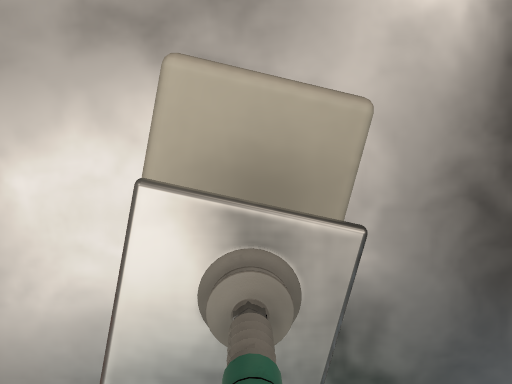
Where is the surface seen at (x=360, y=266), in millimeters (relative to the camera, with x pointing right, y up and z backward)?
(74, -53, -297)

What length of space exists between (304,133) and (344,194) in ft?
0.148

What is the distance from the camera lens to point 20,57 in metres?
0.263

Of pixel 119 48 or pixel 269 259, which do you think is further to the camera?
pixel 119 48

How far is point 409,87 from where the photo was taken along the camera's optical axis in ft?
0.896

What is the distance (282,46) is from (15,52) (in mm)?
168

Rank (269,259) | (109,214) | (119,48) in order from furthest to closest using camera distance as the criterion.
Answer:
(109,214), (119,48), (269,259)

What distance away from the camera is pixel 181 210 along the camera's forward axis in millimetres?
171

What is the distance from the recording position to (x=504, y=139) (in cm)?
28.2

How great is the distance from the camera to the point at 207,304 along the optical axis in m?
0.165

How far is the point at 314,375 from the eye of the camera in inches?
7.41

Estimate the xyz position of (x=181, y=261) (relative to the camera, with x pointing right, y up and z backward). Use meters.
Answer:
(-0.031, -0.029, -0.175)

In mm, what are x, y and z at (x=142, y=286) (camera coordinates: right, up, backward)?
(-48, -40, -177)

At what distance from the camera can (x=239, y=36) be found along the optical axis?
0.264m

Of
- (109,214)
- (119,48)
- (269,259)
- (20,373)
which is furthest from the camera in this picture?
(20,373)

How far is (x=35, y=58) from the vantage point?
263 millimetres

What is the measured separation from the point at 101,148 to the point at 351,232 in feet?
0.590

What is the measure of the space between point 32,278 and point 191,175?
144mm

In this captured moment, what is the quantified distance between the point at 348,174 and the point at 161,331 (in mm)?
140

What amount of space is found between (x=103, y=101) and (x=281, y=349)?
0.619 feet

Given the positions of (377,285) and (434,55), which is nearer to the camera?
(434,55)

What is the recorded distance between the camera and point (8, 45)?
26.1 centimetres

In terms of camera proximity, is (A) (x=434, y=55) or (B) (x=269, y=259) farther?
(A) (x=434, y=55)
